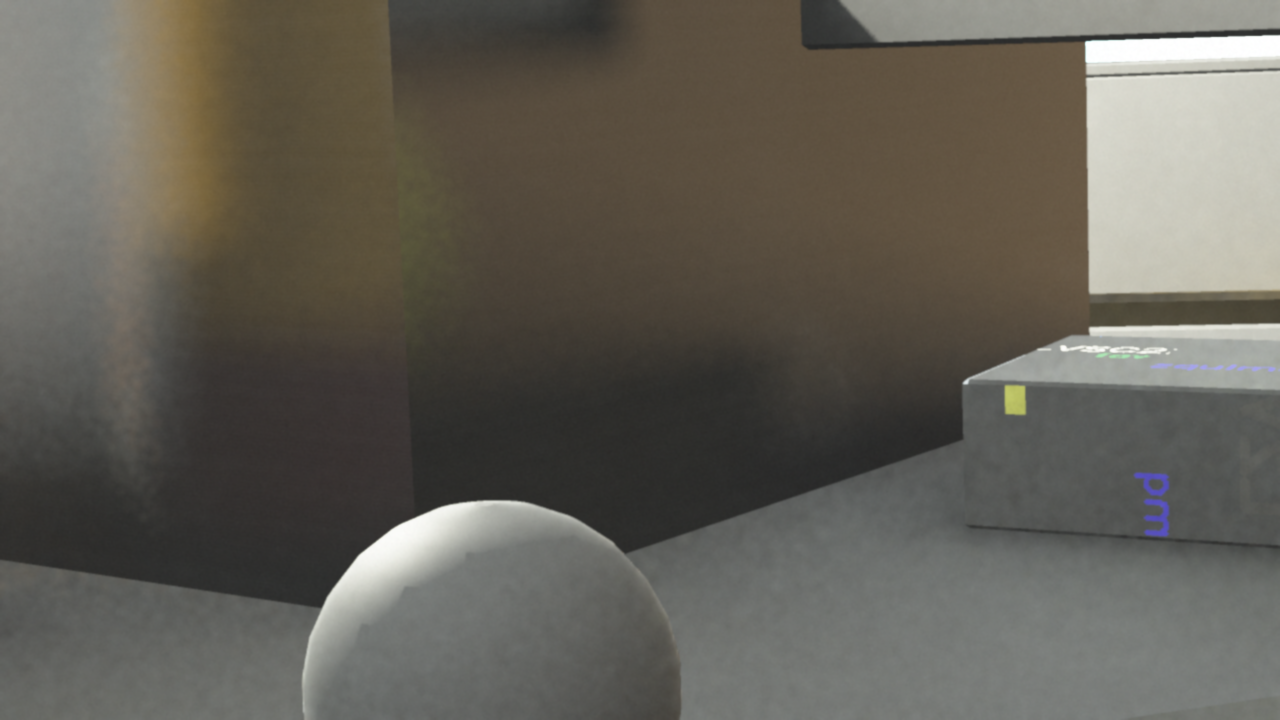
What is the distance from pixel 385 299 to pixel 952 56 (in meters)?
0.19

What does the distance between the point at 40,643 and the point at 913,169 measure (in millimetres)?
224

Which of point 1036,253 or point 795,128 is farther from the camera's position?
point 1036,253

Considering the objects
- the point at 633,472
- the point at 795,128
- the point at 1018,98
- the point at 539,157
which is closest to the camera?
the point at 539,157

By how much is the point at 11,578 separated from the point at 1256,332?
1.01 meters

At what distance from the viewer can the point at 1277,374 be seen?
0.42m

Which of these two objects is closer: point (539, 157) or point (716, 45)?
point (539, 157)

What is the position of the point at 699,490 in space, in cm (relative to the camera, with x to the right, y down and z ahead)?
(1.2, 2.5, 44.7)

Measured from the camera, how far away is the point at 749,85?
45.4cm

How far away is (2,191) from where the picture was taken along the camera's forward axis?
42.9 cm

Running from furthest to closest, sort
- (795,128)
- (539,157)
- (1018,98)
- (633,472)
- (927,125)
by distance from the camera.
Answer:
(1018,98) > (927,125) > (795,128) > (633,472) > (539,157)

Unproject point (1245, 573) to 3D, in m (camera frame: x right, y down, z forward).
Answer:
(0.103, 0.036, 0.394)

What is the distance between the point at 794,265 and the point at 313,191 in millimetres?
123

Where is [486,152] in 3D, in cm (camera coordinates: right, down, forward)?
(-2.6, -3.5, 38.9)

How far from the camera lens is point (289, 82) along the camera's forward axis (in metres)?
0.38

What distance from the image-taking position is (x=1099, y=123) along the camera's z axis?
1417mm

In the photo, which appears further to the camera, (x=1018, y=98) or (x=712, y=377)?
(x=1018, y=98)

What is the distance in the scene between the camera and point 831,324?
48.4 cm

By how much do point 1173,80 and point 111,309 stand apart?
3.570 ft

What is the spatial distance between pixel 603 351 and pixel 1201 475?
110 millimetres

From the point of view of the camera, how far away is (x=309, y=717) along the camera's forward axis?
253 mm

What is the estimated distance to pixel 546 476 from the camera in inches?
16.03

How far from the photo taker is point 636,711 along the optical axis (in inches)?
9.73
